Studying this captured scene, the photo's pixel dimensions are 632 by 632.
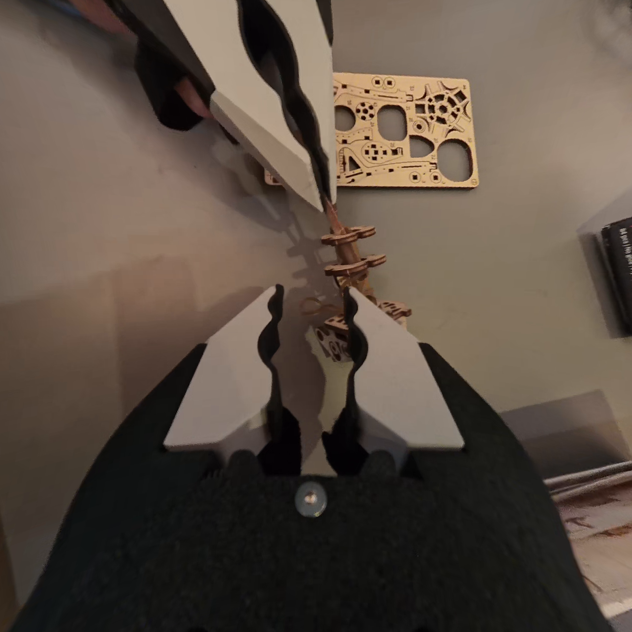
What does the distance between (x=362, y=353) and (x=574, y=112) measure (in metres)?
0.308

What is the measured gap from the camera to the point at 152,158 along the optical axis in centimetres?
18.8

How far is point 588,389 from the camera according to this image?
0.702ft

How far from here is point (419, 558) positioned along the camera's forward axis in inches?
1.67

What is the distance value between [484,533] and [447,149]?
0.830 ft

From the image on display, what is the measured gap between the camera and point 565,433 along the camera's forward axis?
0.209 m

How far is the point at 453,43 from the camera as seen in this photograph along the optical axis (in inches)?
8.67

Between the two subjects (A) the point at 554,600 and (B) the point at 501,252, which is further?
(B) the point at 501,252

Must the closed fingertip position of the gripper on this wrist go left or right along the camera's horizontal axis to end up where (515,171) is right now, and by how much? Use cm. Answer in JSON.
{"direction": "right", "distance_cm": 16.6}

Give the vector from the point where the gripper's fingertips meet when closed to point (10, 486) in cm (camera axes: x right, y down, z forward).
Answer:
(-19.0, 12.1, 1.3)

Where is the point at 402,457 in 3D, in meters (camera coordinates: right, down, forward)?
(0.021, 0.034, 0.064)

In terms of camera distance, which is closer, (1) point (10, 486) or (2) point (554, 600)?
(2) point (554, 600)

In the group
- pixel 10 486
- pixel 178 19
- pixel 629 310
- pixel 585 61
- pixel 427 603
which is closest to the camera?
pixel 427 603

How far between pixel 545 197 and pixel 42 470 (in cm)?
41.8

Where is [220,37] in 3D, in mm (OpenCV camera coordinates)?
(-36, -103, 98)

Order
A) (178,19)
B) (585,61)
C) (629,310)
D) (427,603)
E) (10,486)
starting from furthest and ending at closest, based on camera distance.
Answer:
(585,61), (629,310), (10,486), (178,19), (427,603)

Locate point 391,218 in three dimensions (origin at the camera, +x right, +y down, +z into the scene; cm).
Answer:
(5.9, -7.6, 20.6)

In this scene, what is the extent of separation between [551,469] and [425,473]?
23.4cm

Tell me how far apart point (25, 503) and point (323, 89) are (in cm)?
29.0

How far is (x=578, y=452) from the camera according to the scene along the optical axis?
0.209 metres

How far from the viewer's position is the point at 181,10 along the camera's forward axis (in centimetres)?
9.2

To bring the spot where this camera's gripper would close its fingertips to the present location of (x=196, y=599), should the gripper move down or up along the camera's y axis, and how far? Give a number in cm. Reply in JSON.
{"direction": "down", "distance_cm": 5.7}

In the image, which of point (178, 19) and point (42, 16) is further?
point (42, 16)

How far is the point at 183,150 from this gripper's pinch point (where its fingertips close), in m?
0.146

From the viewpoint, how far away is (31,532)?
16.5 cm

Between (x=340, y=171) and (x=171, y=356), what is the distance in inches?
7.10

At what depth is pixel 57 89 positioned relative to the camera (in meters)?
0.183
